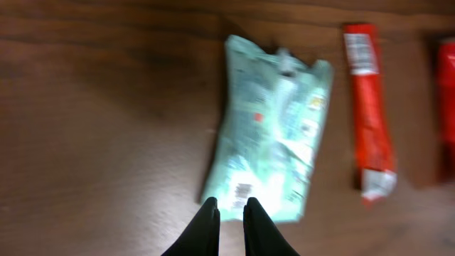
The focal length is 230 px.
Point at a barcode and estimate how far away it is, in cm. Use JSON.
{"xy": [360, 54], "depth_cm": 18.6}
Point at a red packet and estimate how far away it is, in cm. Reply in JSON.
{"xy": [373, 145], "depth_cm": 19.2}
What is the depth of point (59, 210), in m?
0.159
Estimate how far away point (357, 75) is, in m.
0.188
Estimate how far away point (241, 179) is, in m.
0.160
